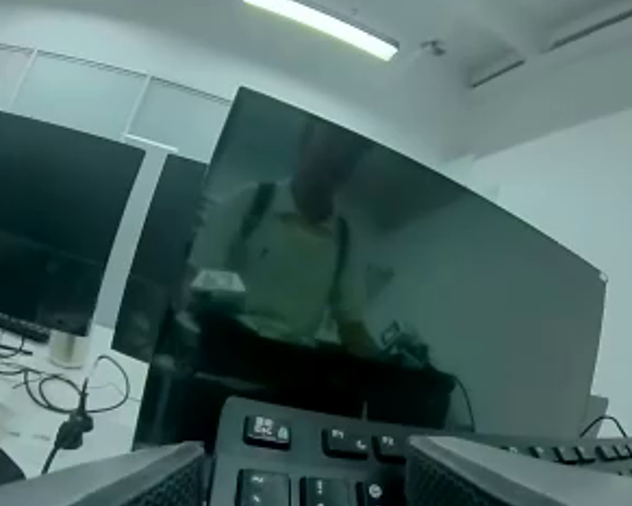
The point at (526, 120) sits 239 centimeters from the camera.
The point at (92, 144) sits 52 centimeters from the camera.
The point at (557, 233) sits 173 centimeters from the camera.
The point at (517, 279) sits 36 centimeters from the camera.
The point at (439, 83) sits 317 centimeters from the camera.
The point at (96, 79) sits 233 centimeters from the camera.
